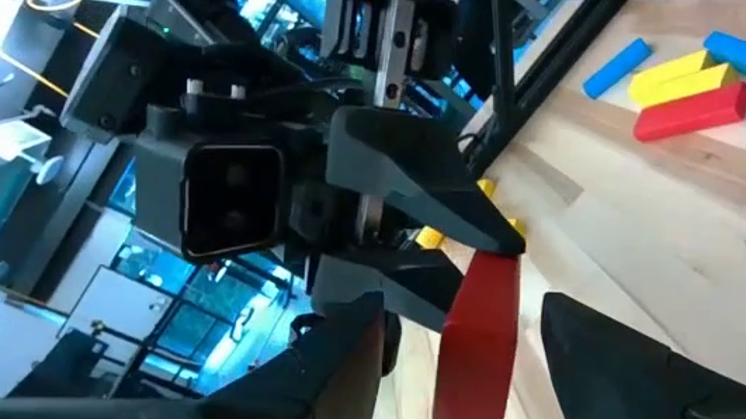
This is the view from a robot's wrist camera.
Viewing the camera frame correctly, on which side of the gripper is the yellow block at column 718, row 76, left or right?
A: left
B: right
B
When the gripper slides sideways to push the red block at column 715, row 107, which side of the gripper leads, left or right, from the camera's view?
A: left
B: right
B
